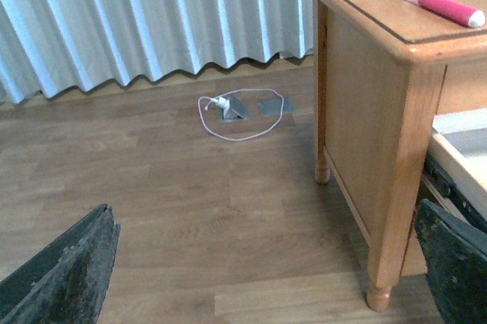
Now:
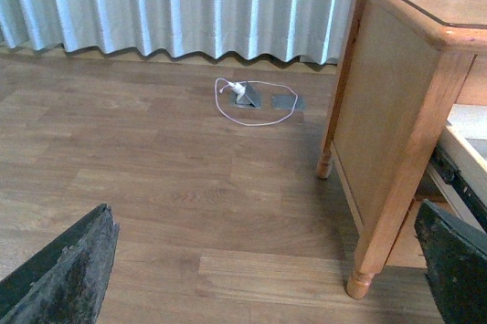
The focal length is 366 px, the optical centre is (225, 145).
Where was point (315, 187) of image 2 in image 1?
[317, 194]
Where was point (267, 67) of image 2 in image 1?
[248, 72]
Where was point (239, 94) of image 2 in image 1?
[225, 108]
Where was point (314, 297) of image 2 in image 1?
[336, 317]
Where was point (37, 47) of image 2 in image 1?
[17, 99]
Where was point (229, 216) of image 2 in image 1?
[236, 245]
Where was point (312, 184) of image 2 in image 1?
[314, 192]
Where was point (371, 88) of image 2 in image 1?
[350, 97]
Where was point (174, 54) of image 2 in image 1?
[153, 77]
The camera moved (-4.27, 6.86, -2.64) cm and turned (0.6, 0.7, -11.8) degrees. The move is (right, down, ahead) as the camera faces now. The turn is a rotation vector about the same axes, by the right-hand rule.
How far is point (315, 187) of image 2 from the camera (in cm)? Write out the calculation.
Match in image 1: (317, 194)
Lens distortion: small
Without the rotation = (317, 194) rotated by (-0.6, -0.7, 11.8) degrees = (300, 215)
Parallax in y = 215 - 187 = 28 px
Pixels from centre = 215 - 145 = 70 px
Depth = (focal length · move down - pixels from centre · move ahead) / parallax = (366 · 6.86 - 70 · (-2.64)) / 28 = (2510.76 - (-184.8)) / 28 = 2695.56 / 28 = 96.3 cm
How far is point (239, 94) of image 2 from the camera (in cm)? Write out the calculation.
Match in image 1: (225, 108)
Lens distortion: small
Without the rotation = (225, 108) rotated by (-0.6, -0.7, 11.8) degrees = (228, 112)
Parallax in y = 112 - 94 = 18 px
Pixels from centre = 112 - 145 = -33 px
Depth = (focal length · move down - pixels from centre · move ahead) / parallax = (366 · 6.86 - (-33) · (-2.64)) / 18 = (2510.76 - 87.12) / 18 = 2423.64 / 18 = 134.6 cm
